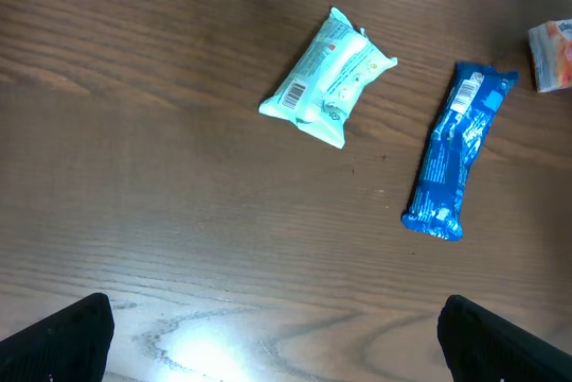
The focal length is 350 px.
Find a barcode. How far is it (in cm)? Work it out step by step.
Location: (293, 94)
Endpoints: (288, 106), (299, 83)
Size in the image = √((299 - 288)² + (106 - 83)²) = 25 px
Real size ≈ 2.3 cm
Depth = focal length × real size / size in the image = 350 × 2.3 / 25 = 32.2 cm
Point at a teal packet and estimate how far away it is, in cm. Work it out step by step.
Location: (342, 63)
Endpoints: (299, 128), (367, 37)
Size in the image = √((367 - 299)² + (128 - 37)²) = 114 px
Real size ≈ 10.5 cm
Depth = focal length × real size / size in the image = 350 × 10.5 / 114 = 32.2 cm
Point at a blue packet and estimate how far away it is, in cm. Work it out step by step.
Location: (481, 86)
Endpoints: (430, 233), (488, 67)
Size in the image = √((488 - 430)² + (233 - 67)²) = 176 px
Real size ≈ 18.6 cm
Depth = focal length × real size / size in the image = 350 × 18.6 / 176 = 37.0 cm
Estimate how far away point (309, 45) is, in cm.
32.6
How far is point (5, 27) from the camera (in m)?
0.289
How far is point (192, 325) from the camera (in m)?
0.319
